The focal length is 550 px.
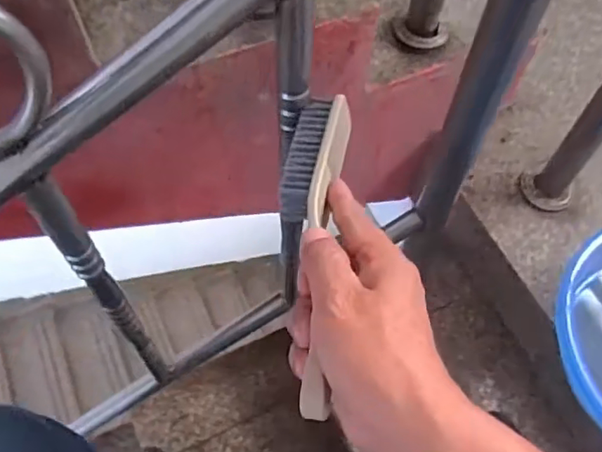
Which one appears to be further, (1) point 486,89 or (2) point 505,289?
(2) point 505,289

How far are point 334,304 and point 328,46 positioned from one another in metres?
0.436

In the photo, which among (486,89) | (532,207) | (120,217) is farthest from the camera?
(532,207)

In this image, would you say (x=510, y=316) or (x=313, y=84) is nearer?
(x=313, y=84)

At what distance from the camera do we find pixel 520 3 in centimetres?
42.5

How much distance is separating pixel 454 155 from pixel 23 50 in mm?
412

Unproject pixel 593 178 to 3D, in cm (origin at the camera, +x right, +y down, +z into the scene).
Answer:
(46.5, -7.5, 86.3)

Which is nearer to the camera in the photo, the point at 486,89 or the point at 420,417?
the point at 420,417

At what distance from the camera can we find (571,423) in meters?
0.794

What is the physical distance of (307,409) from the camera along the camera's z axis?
298 mm

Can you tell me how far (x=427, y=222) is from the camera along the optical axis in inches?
27.47

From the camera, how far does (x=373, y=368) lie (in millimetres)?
281

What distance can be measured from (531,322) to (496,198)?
0.204 metres

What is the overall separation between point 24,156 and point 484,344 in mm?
749

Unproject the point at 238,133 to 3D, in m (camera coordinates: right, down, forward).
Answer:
(-0.079, -0.119, 0.714)

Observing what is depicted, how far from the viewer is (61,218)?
16.18 inches

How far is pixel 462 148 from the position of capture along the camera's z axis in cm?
56.1

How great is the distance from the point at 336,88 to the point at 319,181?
38.6cm

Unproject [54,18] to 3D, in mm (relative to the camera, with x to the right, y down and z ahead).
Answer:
(-206, -174, 471)

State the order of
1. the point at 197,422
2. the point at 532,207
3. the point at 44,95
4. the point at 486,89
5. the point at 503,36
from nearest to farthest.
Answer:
1. the point at 44,95
2. the point at 503,36
3. the point at 486,89
4. the point at 532,207
5. the point at 197,422

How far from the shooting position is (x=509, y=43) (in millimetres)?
457

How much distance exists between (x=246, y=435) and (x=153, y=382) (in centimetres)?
24.4

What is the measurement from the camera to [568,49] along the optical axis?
1.037 meters
